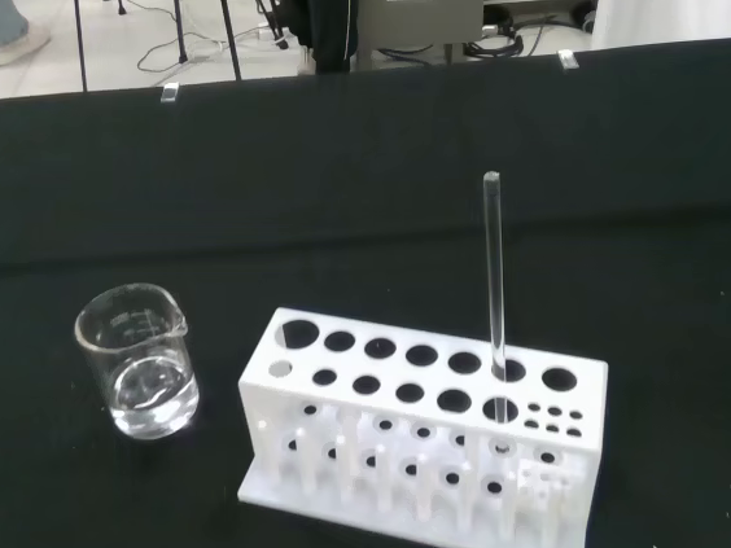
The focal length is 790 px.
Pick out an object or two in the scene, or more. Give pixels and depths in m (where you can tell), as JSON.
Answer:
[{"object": "rod", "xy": [494, 280], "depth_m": 0.443}, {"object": "rack", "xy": [421, 433]}]

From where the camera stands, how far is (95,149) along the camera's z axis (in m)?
0.900

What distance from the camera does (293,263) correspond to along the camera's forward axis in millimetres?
735

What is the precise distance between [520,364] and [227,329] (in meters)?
0.269

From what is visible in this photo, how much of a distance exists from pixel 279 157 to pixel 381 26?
1668 millimetres

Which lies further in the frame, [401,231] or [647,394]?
[401,231]

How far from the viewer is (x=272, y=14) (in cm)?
283.0

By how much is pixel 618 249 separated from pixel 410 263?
0.190m

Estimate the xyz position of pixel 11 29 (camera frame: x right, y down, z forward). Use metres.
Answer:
(-1.212, -0.840, 2.724)

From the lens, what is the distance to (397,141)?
87.9cm

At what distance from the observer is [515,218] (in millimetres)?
766

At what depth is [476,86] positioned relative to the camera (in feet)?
3.152

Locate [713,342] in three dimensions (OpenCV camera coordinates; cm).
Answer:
(27.6, 5.5, 63.5)

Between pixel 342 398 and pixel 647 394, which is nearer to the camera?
pixel 342 398

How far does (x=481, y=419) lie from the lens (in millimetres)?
482

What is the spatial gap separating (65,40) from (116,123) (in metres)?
2.180

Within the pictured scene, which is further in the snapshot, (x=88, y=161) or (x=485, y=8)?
(x=485, y=8)

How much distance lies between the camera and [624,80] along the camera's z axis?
95.0cm
